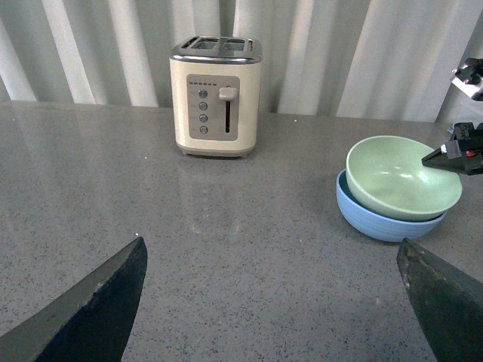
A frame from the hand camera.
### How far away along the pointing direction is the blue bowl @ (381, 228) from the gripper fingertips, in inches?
Approximately 7.7 in.

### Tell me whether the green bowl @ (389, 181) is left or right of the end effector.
Right, I think.

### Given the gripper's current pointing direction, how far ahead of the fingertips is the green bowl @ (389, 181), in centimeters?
Still 29.8 cm.

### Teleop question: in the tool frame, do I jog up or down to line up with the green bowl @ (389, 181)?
For pointing at the green bowl @ (389, 181), the required vertical shift in gripper coordinates is down.

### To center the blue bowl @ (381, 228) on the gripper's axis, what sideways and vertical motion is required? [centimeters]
The sideways and vertical offset from the gripper's axis to the blue bowl @ (381, 228) is 15.3 cm to the right and 14.5 cm down.

